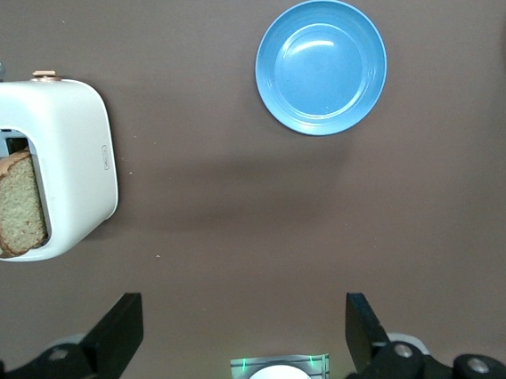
Based on this wrist cam shot, is the blue plate @ (321,68) left of where the TCP is now? Reply YES or NO.
NO
how far from the toaster @ (53,116) are the gripper tips right now
Report lengths in centimetres. A rough figure will do. Digits only.
37
Is the bread slice @ (12,221) on the left or right of the gripper as seen in the photo?
left
